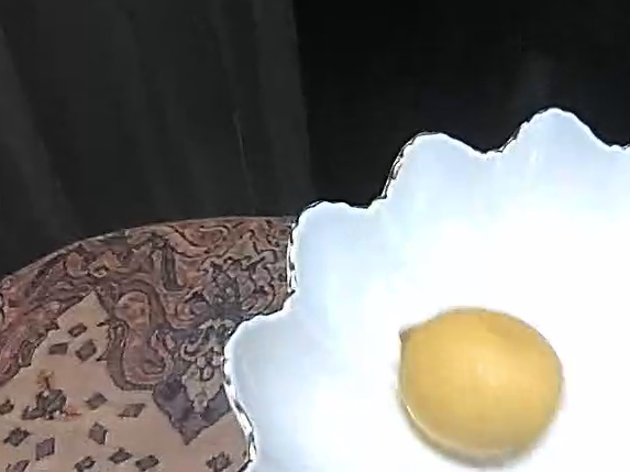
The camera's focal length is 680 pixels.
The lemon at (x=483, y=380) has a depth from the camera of 233mm.
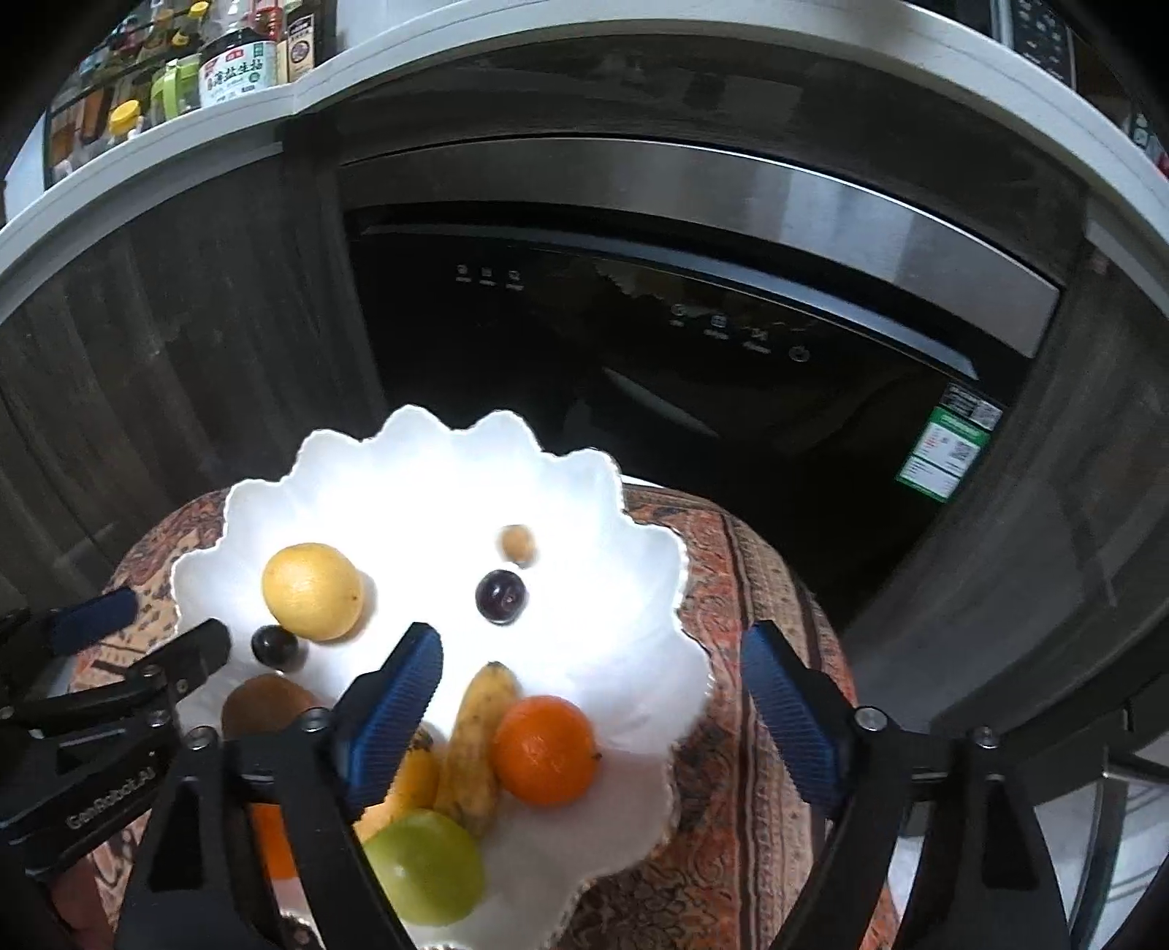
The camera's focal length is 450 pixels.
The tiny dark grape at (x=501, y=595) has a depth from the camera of 226mm.
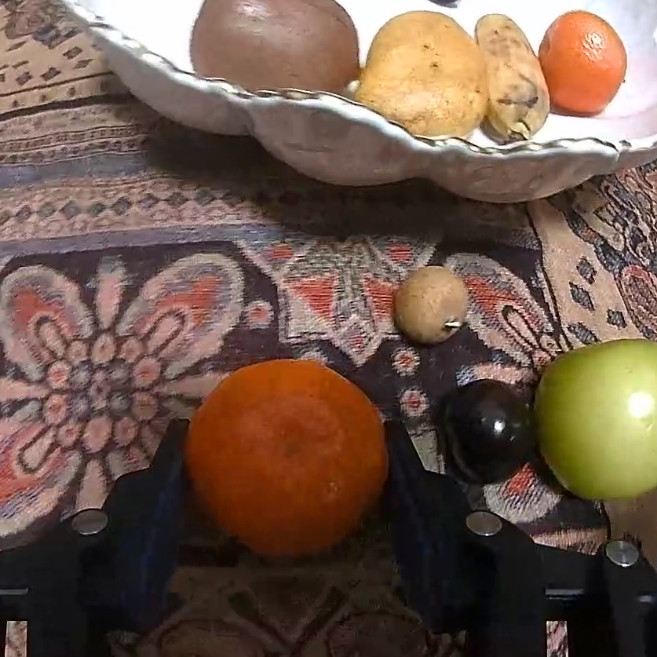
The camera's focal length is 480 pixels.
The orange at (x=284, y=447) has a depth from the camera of 92mm.
